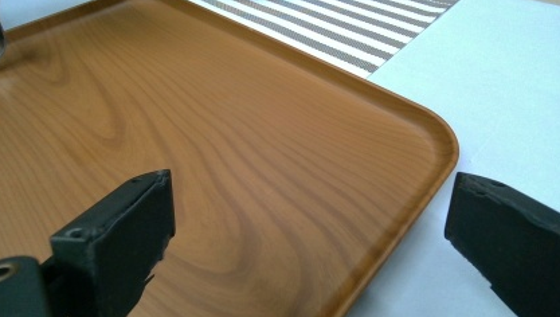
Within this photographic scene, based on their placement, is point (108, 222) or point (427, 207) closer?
point (108, 222)

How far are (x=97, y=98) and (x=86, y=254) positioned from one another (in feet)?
0.677

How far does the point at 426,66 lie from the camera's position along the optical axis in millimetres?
232

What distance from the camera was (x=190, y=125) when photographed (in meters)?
0.197

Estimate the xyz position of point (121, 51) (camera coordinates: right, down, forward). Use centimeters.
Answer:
(-14.5, -9.8, 26.6)

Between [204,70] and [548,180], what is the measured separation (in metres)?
0.239

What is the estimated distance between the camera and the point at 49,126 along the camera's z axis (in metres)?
0.205

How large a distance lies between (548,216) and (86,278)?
3.86 inches

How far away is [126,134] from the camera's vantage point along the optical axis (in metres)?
0.195

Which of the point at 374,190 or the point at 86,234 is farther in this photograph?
the point at 374,190

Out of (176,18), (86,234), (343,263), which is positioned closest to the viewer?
(86,234)

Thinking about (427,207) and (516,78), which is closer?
(427,207)

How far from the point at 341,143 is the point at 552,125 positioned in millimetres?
137

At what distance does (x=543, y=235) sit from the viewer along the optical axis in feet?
0.200

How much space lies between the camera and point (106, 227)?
6.1 cm

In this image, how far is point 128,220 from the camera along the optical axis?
0.067 metres

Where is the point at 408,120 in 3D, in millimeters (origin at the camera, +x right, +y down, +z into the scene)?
(82, -24, 186)

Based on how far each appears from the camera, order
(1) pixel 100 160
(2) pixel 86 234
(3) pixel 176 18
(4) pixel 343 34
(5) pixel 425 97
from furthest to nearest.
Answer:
(3) pixel 176 18 > (4) pixel 343 34 > (5) pixel 425 97 > (1) pixel 100 160 > (2) pixel 86 234

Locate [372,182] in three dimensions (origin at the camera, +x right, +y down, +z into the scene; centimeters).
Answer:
(5.1, 1.3, 16.0)

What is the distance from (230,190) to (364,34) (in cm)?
19.8

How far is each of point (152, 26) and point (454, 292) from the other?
32.7 cm

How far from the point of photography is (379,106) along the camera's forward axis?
0.196 meters

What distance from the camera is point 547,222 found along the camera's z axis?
62 mm
